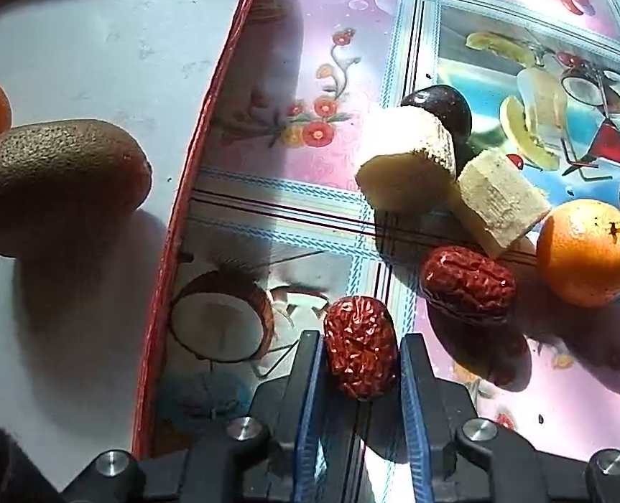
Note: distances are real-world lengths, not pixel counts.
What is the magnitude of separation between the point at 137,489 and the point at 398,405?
7.9cm

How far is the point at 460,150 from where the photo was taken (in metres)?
0.154

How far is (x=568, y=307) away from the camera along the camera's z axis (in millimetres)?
135

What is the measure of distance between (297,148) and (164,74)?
0.223ft

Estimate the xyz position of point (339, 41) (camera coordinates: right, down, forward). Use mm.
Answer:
(11, -93, 182)

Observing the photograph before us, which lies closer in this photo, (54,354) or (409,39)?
(54,354)

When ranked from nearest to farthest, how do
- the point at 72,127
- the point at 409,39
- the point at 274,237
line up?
the point at 72,127 < the point at 274,237 < the point at 409,39

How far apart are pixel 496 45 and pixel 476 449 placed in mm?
189

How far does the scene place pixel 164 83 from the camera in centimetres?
16.7

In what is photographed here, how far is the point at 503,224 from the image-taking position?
0.124 meters

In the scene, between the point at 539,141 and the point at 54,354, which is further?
the point at 539,141

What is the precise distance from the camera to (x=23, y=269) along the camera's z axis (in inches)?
5.22

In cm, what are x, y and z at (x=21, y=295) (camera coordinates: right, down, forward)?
(-10.0, 1.6, 12.9)

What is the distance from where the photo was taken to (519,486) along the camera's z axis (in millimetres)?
61

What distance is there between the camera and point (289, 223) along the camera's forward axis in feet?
0.478

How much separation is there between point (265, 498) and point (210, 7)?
7.99 inches

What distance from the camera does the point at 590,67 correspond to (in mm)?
185

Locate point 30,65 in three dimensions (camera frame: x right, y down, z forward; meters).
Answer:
(-0.142, -0.088, 0.173)

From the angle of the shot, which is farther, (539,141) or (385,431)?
(539,141)

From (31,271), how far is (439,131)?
0.475 feet

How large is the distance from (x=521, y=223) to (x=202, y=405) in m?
0.108

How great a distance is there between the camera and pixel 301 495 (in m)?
0.071

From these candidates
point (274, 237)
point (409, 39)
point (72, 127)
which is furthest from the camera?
point (409, 39)
